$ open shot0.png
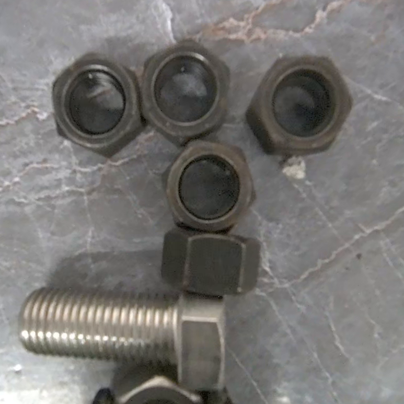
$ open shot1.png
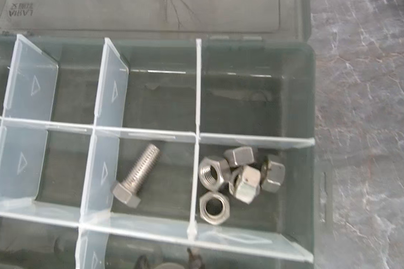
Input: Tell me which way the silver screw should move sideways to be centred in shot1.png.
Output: right
